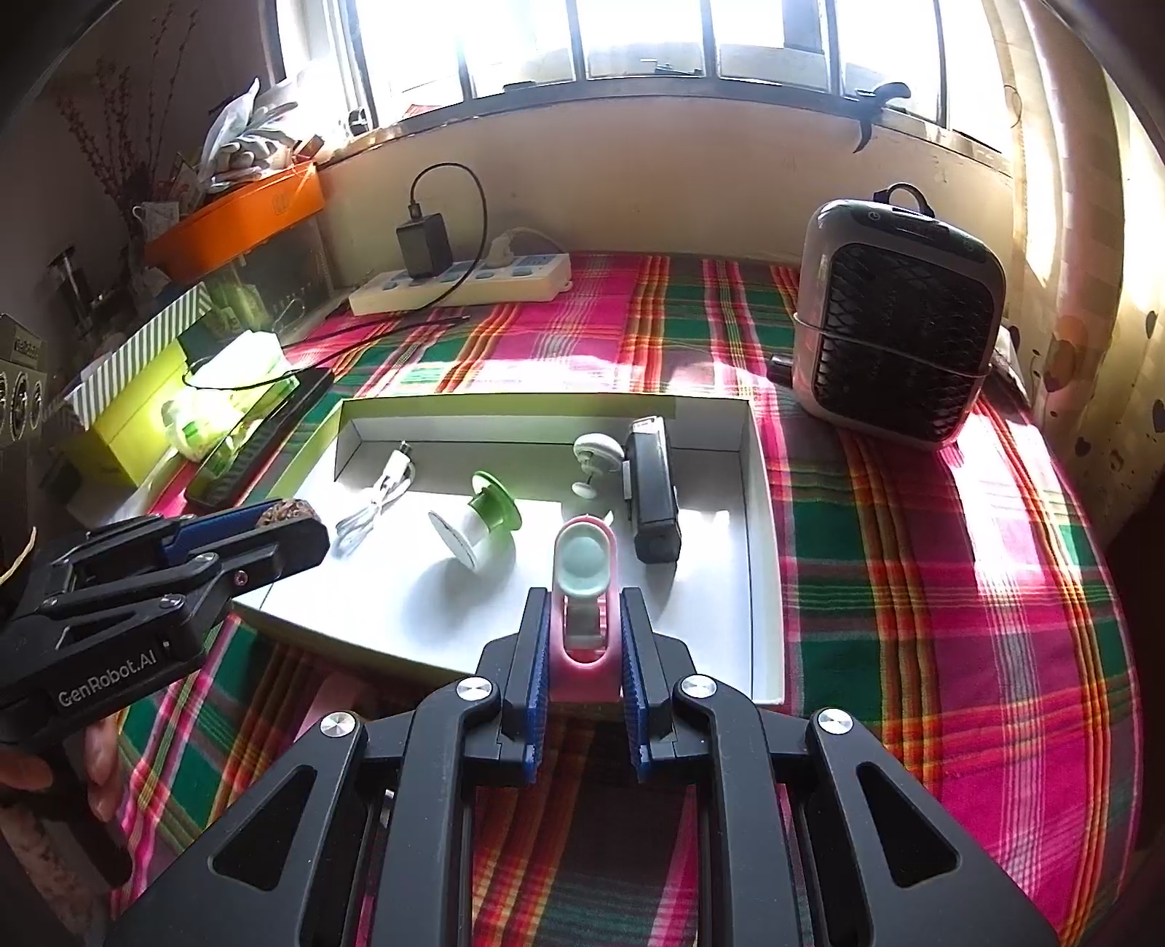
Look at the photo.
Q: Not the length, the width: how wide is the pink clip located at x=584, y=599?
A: About 17 millimetres across.
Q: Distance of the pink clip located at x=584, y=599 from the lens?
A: About 109 millimetres.
